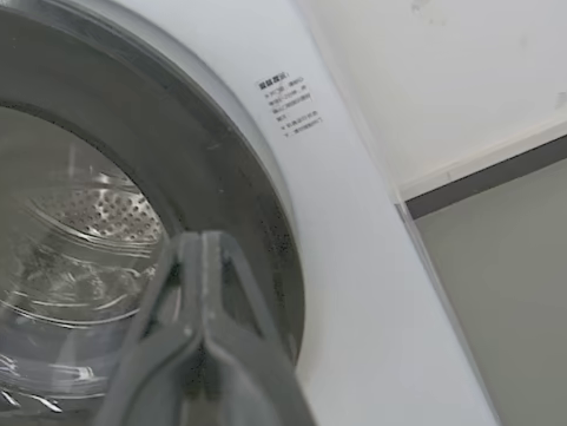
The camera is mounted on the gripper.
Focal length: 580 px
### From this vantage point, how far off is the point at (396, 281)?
50.0 centimeters.

